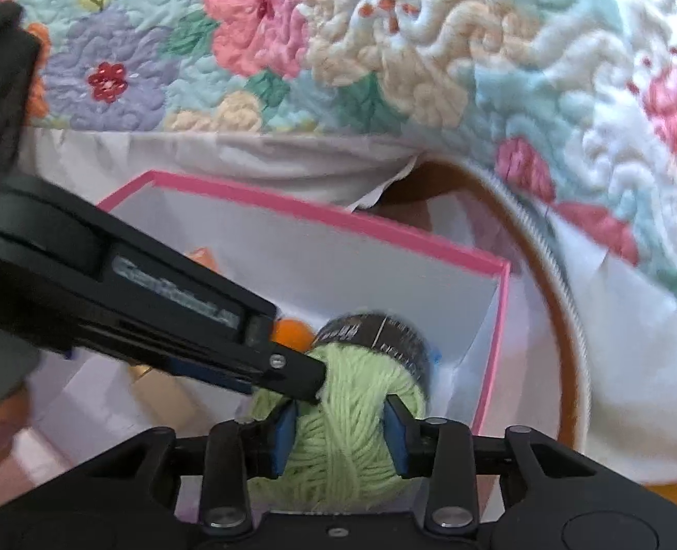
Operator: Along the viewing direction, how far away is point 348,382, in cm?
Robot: 12.2 centimetres
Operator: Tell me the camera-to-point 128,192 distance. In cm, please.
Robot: 26.2 centimetres
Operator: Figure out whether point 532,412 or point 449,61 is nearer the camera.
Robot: point 449,61
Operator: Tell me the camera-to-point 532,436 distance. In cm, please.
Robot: 8.0 centimetres
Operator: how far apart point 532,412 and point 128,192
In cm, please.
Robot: 33.2 centimetres
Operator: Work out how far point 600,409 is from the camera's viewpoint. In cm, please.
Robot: 18.9 centimetres
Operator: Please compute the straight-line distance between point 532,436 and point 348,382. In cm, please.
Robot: 6.2 centimetres
